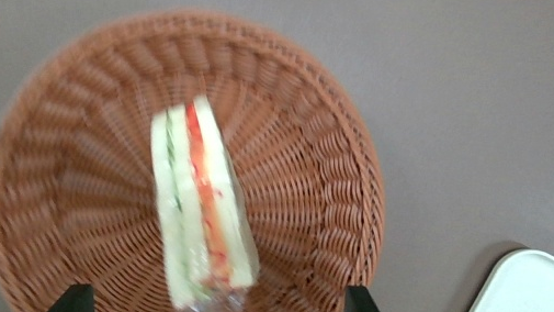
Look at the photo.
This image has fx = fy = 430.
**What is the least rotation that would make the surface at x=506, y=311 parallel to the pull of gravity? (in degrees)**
90

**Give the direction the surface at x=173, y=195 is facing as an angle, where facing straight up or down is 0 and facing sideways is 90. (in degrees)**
41

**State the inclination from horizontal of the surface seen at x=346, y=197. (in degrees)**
64

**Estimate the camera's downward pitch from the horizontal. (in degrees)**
83

